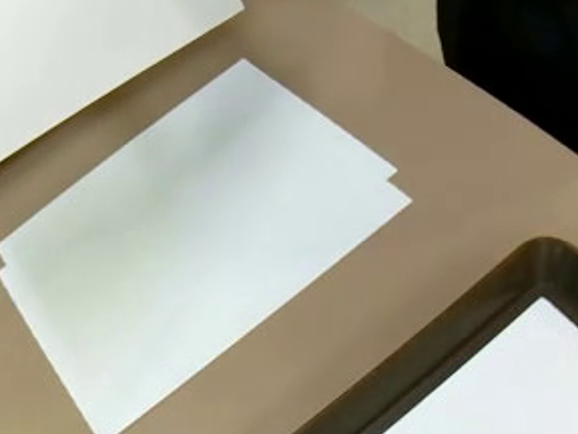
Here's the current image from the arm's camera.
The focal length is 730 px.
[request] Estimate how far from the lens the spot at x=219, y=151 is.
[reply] Its depth is about 63.1 centimetres.
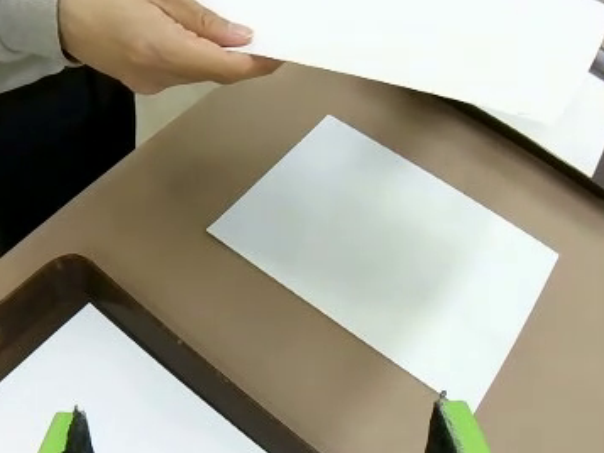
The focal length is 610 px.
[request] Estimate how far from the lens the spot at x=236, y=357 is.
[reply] Its depth is about 50.7 centimetres.
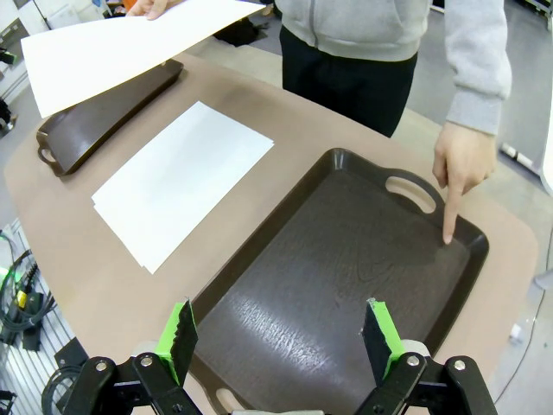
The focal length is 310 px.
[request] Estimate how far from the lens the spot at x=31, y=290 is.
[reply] Its depth is about 61.8 centimetres.
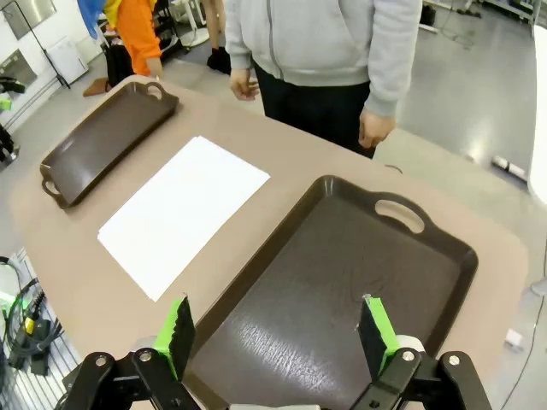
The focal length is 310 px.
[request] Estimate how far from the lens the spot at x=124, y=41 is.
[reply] Its depth is about 177.3 centimetres.
